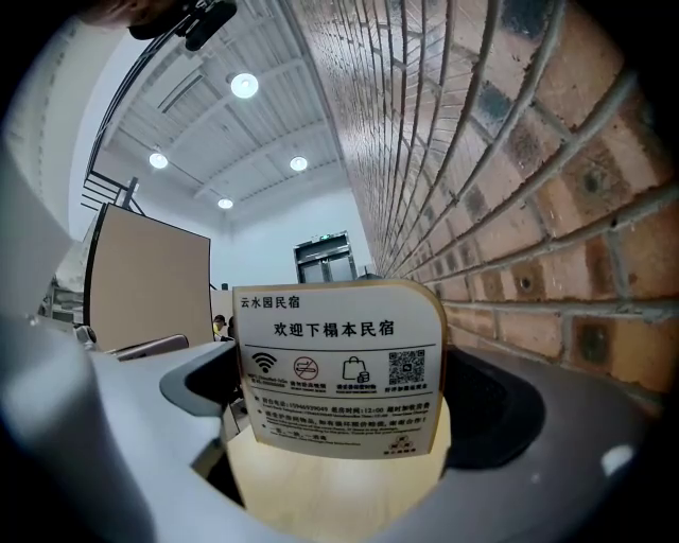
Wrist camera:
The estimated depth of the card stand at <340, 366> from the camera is 2.8 inches.
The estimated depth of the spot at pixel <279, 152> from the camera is 162.8 inches.
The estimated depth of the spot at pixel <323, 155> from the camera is 184.3 inches.
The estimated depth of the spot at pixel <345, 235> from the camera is 192.9 inches.
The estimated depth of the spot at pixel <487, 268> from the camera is 7.5 inches.
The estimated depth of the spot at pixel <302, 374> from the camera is 2.9 inches.
